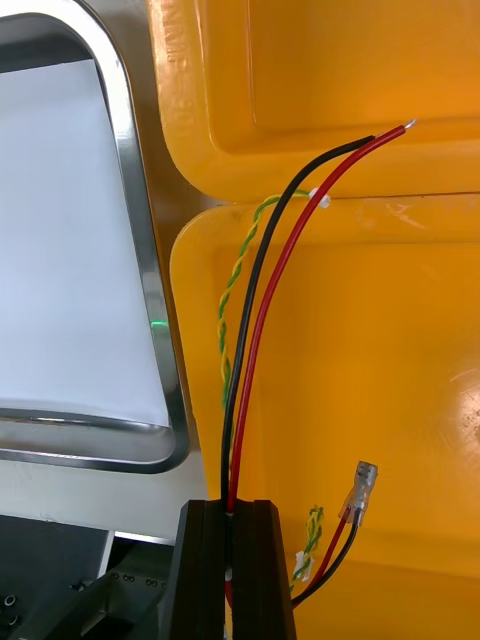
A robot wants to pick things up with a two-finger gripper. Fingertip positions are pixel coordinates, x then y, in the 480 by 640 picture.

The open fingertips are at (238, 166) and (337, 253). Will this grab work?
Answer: Yes

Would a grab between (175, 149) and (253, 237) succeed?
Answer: No

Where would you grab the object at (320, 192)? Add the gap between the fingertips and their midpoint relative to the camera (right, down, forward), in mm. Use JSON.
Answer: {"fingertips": [[236, 186], [366, 231]], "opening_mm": 44, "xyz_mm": [22, -35, 125]}

